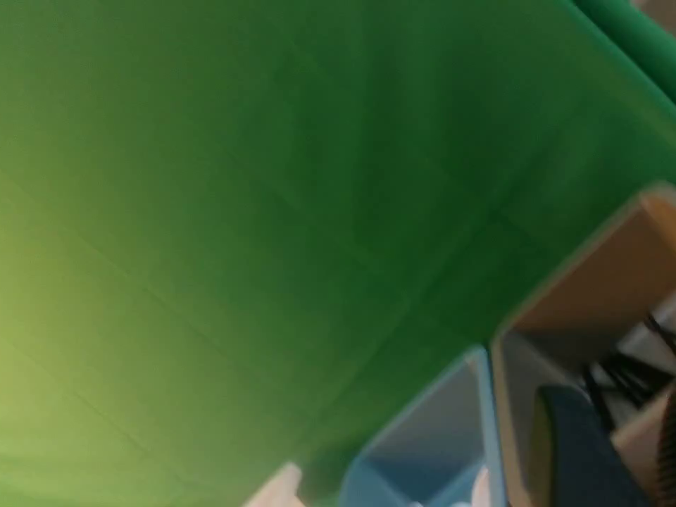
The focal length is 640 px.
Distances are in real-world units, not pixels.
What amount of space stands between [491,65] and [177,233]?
15.07 inches

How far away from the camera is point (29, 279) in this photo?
799mm

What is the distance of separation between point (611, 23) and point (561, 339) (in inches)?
12.32

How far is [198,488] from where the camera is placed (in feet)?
2.74

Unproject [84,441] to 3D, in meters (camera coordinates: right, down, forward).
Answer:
(-0.329, 0.245, 0.860)

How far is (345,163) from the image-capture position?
667 millimetres

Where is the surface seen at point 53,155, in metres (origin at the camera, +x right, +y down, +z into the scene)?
(-0.314, -0.108, 0.738)

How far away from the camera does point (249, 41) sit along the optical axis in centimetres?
65.1

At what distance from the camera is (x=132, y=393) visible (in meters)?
0.82

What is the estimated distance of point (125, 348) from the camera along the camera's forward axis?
31.42 inches

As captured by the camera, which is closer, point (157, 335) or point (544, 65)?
point (544, 65)

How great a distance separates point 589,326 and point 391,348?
216mm

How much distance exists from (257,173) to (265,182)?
0.039ft

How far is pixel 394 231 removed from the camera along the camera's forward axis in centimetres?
67.8

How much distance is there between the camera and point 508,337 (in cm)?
65.5

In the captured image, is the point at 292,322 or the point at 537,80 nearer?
the point at 537,80

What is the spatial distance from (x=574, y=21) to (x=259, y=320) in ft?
1.50

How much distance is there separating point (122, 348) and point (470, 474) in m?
0.44

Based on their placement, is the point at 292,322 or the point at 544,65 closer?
the point at 544,65

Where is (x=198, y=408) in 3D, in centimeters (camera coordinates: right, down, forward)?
(-17.0, 19.1, 80.0)

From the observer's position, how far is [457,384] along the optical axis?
69.6 centimetres
